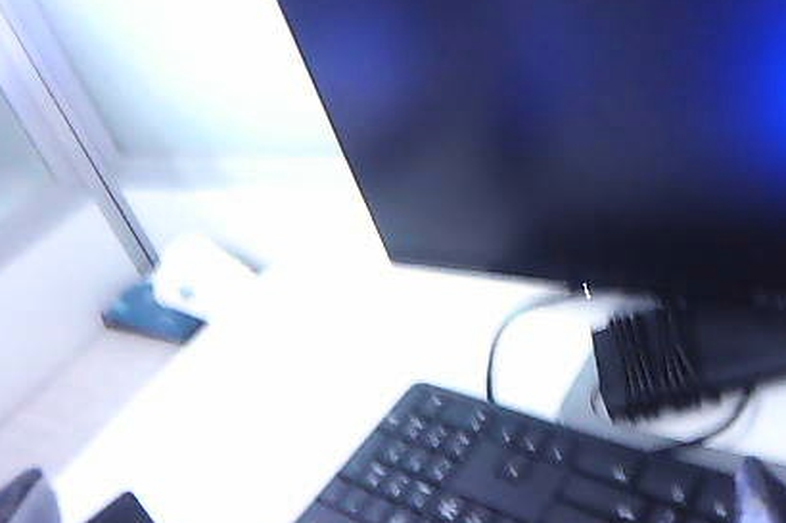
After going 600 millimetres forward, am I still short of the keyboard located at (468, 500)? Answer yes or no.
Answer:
No.
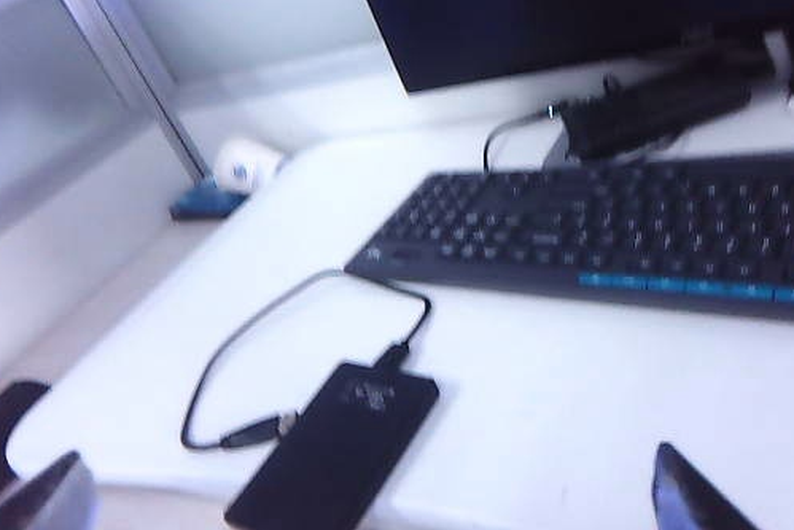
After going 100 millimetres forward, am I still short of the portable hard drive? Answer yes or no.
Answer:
Yes.
